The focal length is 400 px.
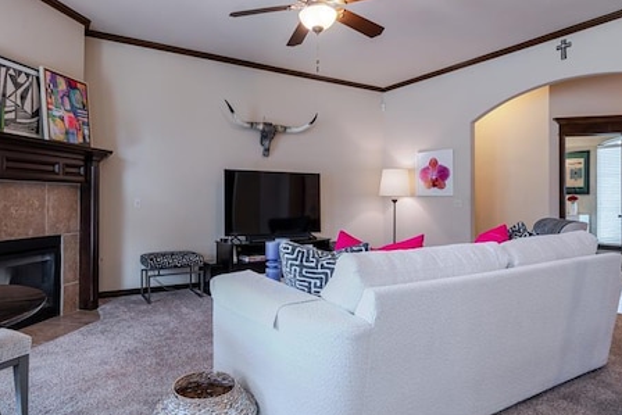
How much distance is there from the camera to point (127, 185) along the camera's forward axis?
4.26 m

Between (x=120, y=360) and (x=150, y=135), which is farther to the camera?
(x=150, y=135)

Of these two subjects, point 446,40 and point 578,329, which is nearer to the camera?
point 578,329

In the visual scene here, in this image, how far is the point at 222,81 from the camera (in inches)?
192

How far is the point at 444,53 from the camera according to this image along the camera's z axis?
481 cm

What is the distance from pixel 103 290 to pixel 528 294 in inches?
154

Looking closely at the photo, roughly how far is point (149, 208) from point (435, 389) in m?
3.61

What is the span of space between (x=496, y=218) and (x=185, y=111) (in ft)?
14.7

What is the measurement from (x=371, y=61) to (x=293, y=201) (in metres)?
2.02

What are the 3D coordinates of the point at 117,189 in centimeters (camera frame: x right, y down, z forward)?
(-210, -20, 421)

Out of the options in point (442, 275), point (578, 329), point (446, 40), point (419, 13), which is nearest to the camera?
point (442, 275)

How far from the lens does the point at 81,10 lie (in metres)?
3.55

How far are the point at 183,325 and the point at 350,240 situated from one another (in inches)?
73.4

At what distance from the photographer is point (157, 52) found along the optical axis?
441cm

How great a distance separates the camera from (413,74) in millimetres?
5595

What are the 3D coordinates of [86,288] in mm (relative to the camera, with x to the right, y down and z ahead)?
(-2142, 764, 3712)

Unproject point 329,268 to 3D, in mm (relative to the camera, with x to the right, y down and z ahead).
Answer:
(78, 270, 1805)

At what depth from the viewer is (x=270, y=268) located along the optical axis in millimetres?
2865

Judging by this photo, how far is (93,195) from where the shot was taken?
12.3ft

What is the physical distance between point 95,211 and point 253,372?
9.23 feet

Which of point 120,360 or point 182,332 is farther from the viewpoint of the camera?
point 182,332

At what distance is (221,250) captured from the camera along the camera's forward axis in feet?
15.0

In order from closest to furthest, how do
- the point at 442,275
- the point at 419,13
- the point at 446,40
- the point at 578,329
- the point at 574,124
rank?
the point at 442,275, the point at 578,329, the point at 419,13, the point at 446,40, the point at 574,124
